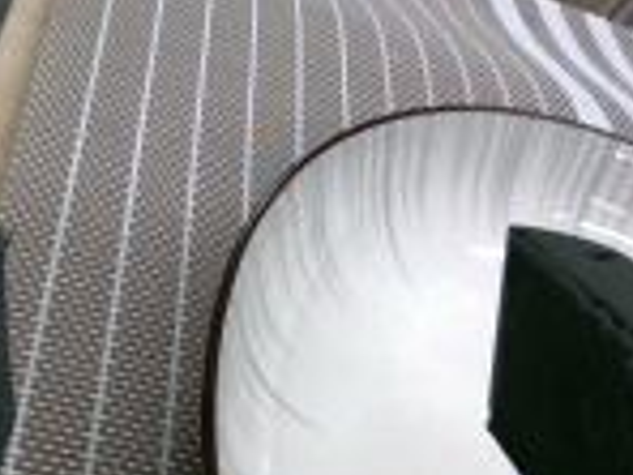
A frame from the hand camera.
Work out how far pixel (429, 143) is from the camera's viewpoint. In inches, please. About 7.7 in.
Quick one: pixel (284, 472) nearer the lens than pixel (173, 181)? Yes.
What distance is pixel (104, 228) from the camera at (inches)? About 7.2 in.
which is nearer, pixel (288, 468) or pixel (442, 297) Pixel (288, 468).
